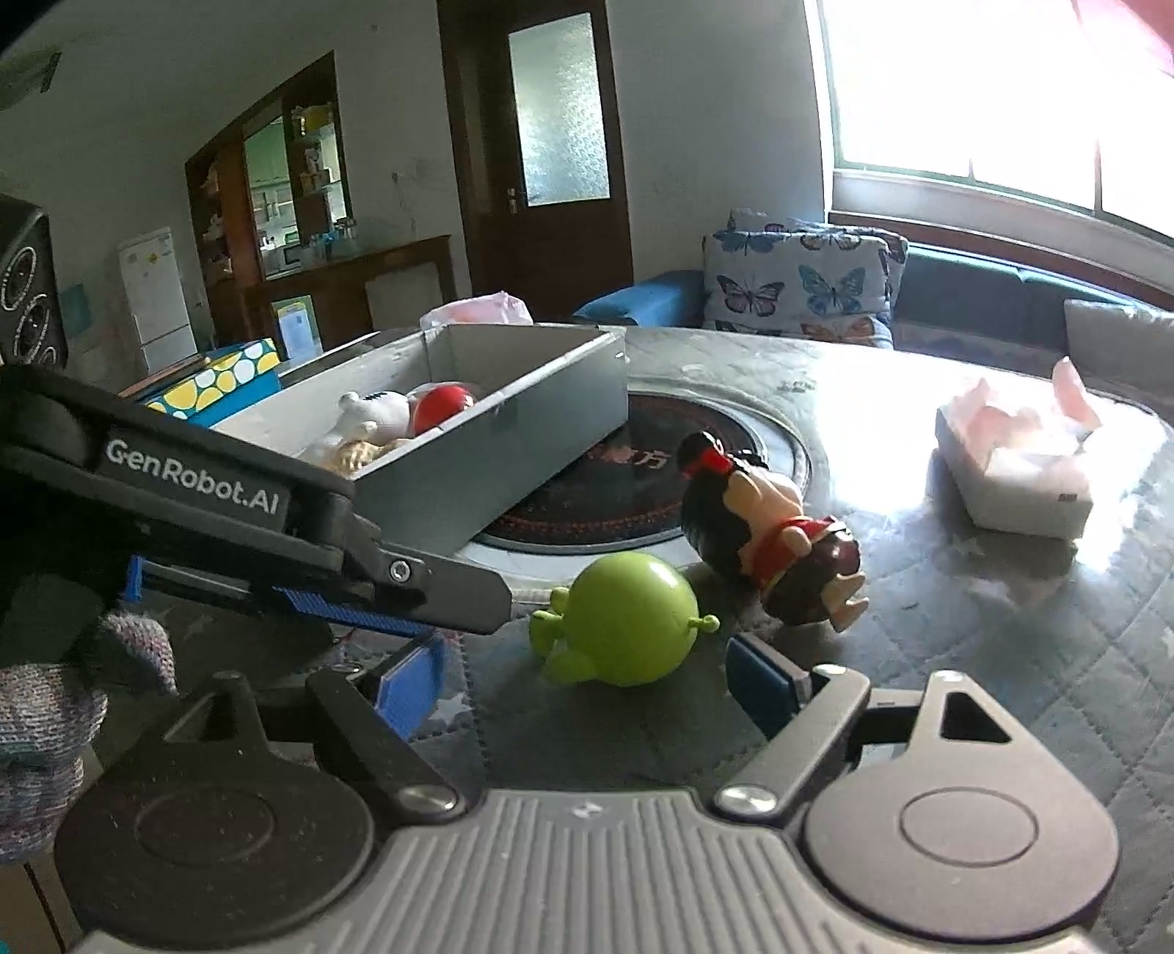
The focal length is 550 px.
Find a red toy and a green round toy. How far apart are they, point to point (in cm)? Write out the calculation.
Red toy: at (442, 402), depth ≈ 35.0 cm
Green round toy: at (625, 624), depth ≈ 18.4 cm
Difference across the image ≈ 15.5 cm
Depth difference = 35.0 - 18.4 = 16.6 cm
Straight-line distance = √(difference across the image² + depth difference²) = √(15.5² + 16.6²) = 22.7 cm
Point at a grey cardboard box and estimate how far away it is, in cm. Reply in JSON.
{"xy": [552, 385], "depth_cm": 32.1}
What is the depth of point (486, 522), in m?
0.30
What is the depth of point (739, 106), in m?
1.52
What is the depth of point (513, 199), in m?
2.38
